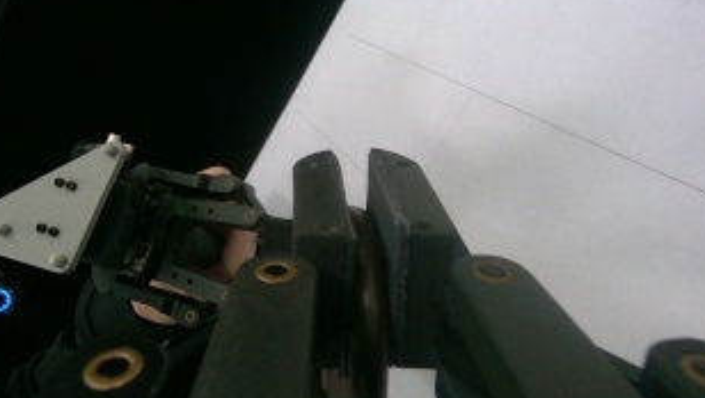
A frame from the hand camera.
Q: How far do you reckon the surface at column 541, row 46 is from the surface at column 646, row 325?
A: 164 mm
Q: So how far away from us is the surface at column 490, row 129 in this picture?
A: 311 mm
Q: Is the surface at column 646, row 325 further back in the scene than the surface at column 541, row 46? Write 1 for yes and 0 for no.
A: 0
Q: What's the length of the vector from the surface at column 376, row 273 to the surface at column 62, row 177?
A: 189 mm
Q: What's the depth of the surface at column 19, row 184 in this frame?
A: 1030 mm
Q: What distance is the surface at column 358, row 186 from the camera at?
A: 403 mm
